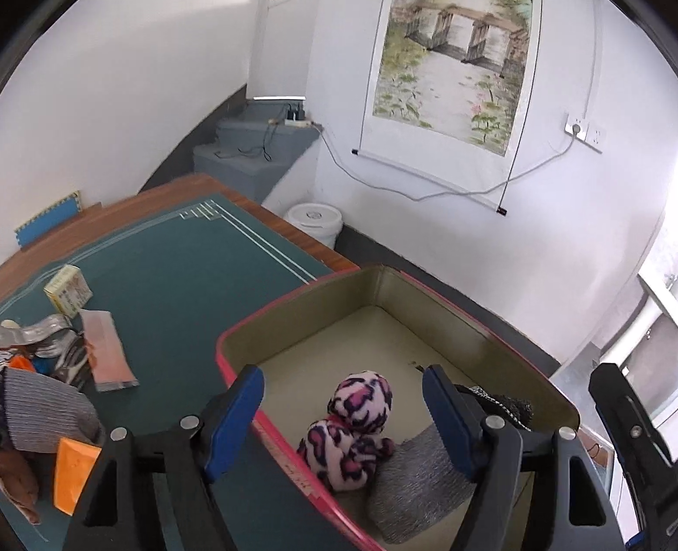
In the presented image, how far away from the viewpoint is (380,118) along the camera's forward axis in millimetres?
1094

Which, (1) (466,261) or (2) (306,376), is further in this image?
(1) (466,261)

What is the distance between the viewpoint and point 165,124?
1358 mm

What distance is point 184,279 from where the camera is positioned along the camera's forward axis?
0.942 ft

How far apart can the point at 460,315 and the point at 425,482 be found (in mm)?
148

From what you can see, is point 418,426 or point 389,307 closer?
point 418,426

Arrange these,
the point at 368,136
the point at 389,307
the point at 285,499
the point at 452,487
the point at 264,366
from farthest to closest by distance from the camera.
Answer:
the point at 368,136
the point at 389,307
the point at 264,366
the point at 285,499
the point at 452,487

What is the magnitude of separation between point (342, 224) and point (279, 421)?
1409 mm

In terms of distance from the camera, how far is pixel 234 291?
0.925 feet

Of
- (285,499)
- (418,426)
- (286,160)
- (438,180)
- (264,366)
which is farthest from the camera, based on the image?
(286,160)

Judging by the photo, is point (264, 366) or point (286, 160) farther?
point (286, 160)

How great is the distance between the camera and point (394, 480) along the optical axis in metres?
0.11

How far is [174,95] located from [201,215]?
1.69 metres

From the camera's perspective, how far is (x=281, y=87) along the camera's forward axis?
4.833 ft

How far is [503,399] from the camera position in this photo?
0.375ft

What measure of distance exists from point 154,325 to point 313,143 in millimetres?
1389

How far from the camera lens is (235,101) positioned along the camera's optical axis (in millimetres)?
1658

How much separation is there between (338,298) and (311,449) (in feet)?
0.47

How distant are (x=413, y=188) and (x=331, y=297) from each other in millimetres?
1057

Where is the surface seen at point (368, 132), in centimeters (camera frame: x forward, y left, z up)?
(117.2, -14.0, 70.0)

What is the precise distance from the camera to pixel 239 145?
155.5 centimetres

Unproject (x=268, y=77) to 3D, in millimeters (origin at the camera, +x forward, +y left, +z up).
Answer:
(1502, 509, 1448)

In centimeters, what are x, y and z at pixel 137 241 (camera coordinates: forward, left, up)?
(34.2, 32.4, 6.3)
